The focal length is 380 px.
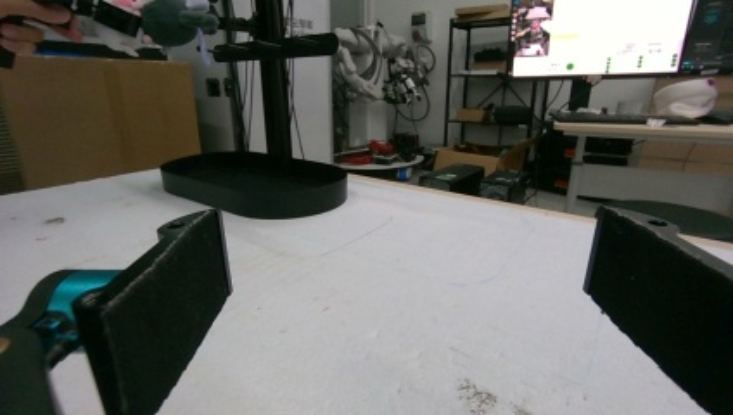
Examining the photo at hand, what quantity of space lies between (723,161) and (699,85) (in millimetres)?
690

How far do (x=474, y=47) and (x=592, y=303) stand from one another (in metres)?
3.201

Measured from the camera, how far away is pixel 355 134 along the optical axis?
321.3cm

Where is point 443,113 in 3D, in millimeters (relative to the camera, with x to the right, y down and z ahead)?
(682, -829, 3325)

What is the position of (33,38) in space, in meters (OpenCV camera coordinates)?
(-0.350, -0.177, 0.394)

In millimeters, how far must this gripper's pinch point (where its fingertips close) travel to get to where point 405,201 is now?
355

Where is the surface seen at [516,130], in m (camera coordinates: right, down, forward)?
(1.182, -0.603, 2.961)

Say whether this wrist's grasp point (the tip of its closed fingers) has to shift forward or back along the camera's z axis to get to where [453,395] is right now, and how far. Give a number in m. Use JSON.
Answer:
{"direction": "forward", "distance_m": 0.066}

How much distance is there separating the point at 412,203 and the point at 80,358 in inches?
13.38

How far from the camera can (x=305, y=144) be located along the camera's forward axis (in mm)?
2393

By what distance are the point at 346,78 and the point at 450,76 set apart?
849 mm

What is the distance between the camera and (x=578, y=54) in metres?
1.456

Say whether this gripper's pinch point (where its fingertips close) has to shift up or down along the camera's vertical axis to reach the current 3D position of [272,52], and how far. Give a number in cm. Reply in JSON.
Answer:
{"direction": "up", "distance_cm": 20.2}

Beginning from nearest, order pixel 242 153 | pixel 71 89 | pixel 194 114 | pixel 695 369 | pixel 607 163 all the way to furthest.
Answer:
pixel 695 369 → pixel 242 153 → pixel 71 89 → pixel 194 114 → pixel 607 163

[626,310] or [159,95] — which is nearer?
[626,310]

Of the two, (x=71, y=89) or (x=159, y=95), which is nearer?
(x=71, y=89)

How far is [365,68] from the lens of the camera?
9.838 ft

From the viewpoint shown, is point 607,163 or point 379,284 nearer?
point 379,284

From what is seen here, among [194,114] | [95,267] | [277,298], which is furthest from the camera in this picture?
[194,114]

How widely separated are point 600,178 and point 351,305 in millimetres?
1753

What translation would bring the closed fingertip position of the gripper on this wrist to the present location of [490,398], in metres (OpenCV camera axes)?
(0.049, 0.084, 0.063)

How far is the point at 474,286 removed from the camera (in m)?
0.272

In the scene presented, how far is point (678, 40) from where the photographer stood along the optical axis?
1302 mm

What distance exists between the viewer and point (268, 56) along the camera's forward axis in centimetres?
48.4

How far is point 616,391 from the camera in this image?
17.9 cm

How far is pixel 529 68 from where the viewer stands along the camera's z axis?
155.9 centimetres

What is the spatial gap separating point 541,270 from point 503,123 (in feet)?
9.009
